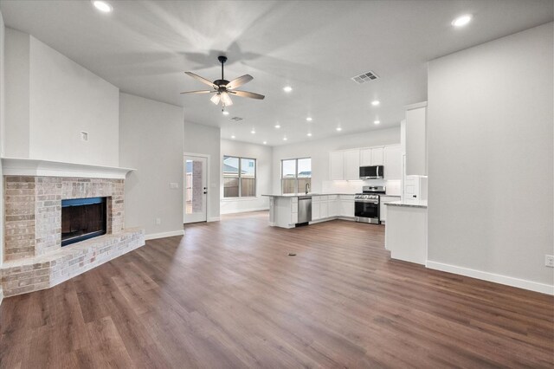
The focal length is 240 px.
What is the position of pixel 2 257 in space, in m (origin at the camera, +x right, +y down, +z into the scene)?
(-3.10, 0.83, 2.76)

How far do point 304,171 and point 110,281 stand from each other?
27.4 ft

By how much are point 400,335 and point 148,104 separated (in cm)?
581

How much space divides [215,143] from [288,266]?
214 inches

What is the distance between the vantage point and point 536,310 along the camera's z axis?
7.79ft

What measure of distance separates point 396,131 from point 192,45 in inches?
261

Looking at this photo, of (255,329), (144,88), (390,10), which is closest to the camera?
(255,329)

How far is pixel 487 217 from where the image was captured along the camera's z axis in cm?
312

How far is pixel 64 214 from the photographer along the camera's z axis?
3.72m

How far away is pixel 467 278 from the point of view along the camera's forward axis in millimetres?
3182

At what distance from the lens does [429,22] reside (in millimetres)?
2738

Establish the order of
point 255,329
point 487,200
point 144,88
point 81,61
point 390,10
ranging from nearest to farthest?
1. point 255,329
2. point 390,10
3. point 487,200
4. point 81,61
5. point 144,88

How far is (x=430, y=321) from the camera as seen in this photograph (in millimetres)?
2168

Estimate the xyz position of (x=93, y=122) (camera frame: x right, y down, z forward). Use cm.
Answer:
(-310, -105, 413)

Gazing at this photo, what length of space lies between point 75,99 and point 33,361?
3.55 metres

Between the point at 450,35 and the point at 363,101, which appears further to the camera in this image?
the point at 363,101

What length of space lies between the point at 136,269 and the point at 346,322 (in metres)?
2.94

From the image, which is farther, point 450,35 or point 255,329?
point 450,35

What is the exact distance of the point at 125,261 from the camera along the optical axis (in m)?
3.88

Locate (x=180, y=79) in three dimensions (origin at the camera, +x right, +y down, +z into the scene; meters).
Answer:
(-1.69, -1.84, 4.28)

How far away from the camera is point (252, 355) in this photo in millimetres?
1741

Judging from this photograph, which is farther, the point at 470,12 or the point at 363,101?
the point at 363,101

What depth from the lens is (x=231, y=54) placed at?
340cm
